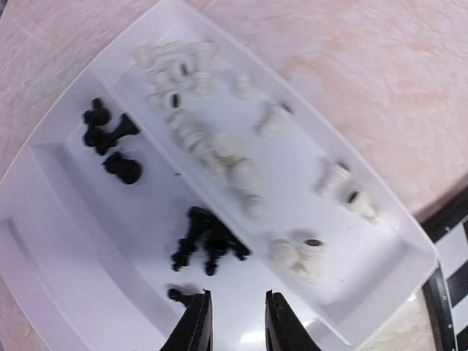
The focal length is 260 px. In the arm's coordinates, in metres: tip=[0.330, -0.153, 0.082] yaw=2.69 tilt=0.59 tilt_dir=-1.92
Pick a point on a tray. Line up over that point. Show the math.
Tray: pixel (88, 245)
Where the gripper would land: (244, 265)
Error right in the picture ≈ -0.101 m
Error up in the picture ≈ 0.013 m
Picture right, in the arm's axes = (cos(yaw), sin(yaw)) = (cos(2.69), sin(2.69)) = (-0.900, 0.436)
Picture up, in the arm's axes = (-sin(yaw), cos(yaw)) = (-0.436, -0.900)
Move = error right * picture right + error up * picture up = -0.101 * (-0.900, 0.436) + 0.013 * (-0.436, -0.900) = (0.085, -0.056) m
Target = tip + move = (0.330, -0.153) + (0.085, -0.056) = (0.415, -0.209) m
Distance to move = sqrt(0.085^2 + (-0.056)^2) = 0.102 m
Lined up to begin with (within 0.02 m)? 0.102 >= 0.02, so no
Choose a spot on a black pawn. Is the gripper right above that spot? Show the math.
Black pawn: pixel (126, 128)
Where the gripper would land: (244, 265)
Error right in the picture ≈ -0.083 m
Error up in the picture ≈ 0.095 m
Picture right, in the arm's axes = (cos(yaw), sin(yaw)) = (cos(2.69), sin(2.69)) = (-0.900, 0.436)
Picture up, in the arm's axes = (-sin(yaw), cos(yaw)) = (-0.436, -0.900)
Move = error right * picture right + error up * picture up = -0.083 * (-0.900, 0.436) + 0.095 * (-0.436, -0.900) = (0.033, -0.122) m
Target = tip + move = (0.330, -0.153) + (0.033, -0.122) = (0.363, -0.275) m
Distance to move = sqrt(0.033^2 + (-0.122)^2) = 0.126 m
Lined up (within 0.02 m)? 0.126 >= 0.02, so no
